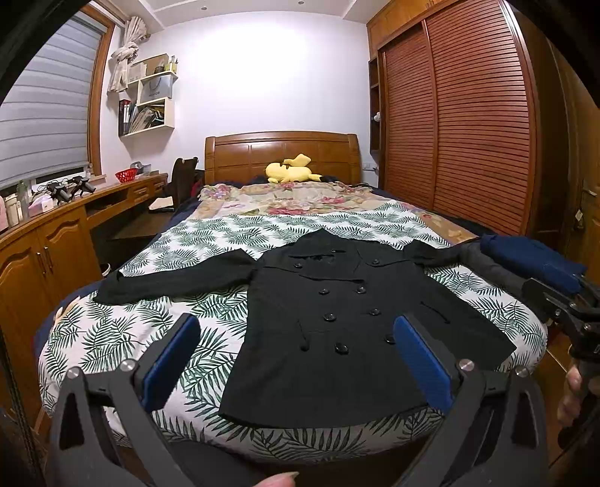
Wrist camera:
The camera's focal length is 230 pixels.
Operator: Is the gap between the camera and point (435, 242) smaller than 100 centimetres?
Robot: yes
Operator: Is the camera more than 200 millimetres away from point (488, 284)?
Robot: yes
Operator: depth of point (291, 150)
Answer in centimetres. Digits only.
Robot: 196.7
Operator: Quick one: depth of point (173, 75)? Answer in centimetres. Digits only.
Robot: 146.8
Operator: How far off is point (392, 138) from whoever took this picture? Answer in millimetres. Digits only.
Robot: 1627
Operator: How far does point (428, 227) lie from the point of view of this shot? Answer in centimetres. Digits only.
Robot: 88.2
